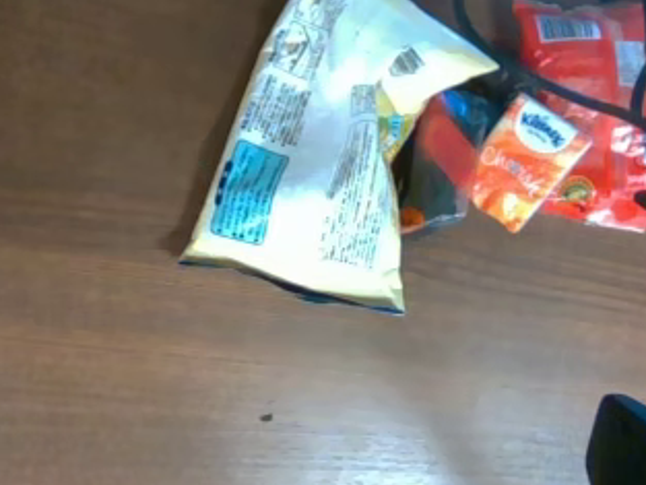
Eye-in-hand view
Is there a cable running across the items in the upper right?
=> Yes, a dark cable runs across the top right of the photo.
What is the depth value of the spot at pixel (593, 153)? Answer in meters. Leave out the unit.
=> 0.465
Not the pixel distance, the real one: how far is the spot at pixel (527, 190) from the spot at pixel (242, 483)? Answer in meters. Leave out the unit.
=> 0.266
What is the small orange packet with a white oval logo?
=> It's a small packet of Kleenex tissues.
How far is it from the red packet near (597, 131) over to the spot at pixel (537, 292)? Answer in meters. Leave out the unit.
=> 0.124
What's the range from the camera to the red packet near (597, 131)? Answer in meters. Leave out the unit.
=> 0.463
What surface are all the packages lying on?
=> A brown wooden surface.
